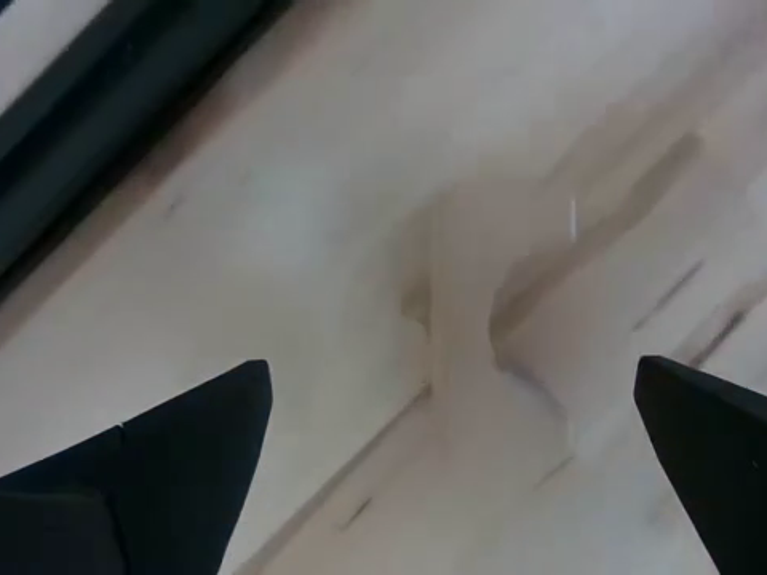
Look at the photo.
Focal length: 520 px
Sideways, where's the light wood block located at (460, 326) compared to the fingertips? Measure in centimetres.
right 0.5 cm
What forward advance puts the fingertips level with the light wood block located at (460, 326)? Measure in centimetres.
3.4 cm
